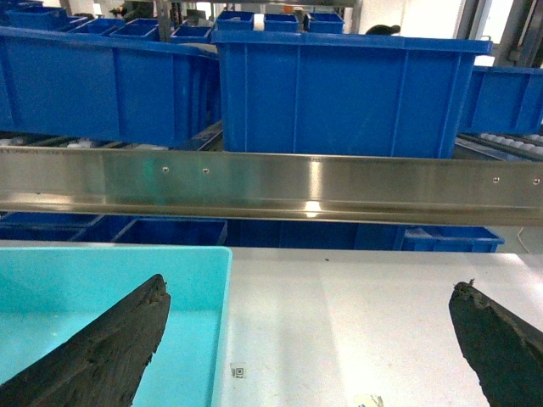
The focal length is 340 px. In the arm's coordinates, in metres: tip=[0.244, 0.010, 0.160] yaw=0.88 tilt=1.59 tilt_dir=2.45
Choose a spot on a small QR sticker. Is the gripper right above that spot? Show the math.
Small QR sticker: pixel (238, 370)
Going straight down, the gripper lands: below the picture
Error right in the picture ~ -0.048 m
Error up in the picture ~ 0.164 m
Picture right, in the arm's axes = (cos(yaw), sin(yaw)) = (cos(0.88), sin(0.88)) = (0.637, 0.771)
Picture up, in the arm's axes = (-sin(yaw), cos(yaw)) = (-0.771, 0.637)
Move = error right * picture right + error up * picture up = -0.048 * (0.637, 0.771) + 0.164 * (-0.771, 0.637) = (-0.157, 0.067) m
Goal = tip + move = (0.244, 0.010) + (-0.157, 0.067) = (0.087, 0.077) m
Distance to move = sqrt((-0.157)**2 + 0.067**2) = 0.171 m
Lined up (within 0.02 m)? 0.171 >= 0.02, so no
